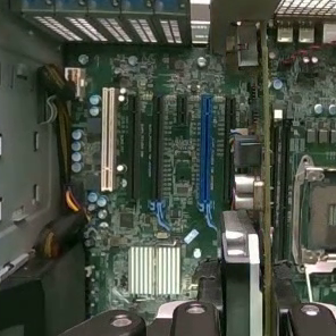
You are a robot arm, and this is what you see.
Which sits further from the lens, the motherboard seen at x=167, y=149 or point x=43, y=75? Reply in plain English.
It would be the motherboard seen at x=167, y=149.

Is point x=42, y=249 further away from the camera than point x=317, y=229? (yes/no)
no

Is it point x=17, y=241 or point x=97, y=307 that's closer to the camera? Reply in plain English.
It's point x=17, y=241.

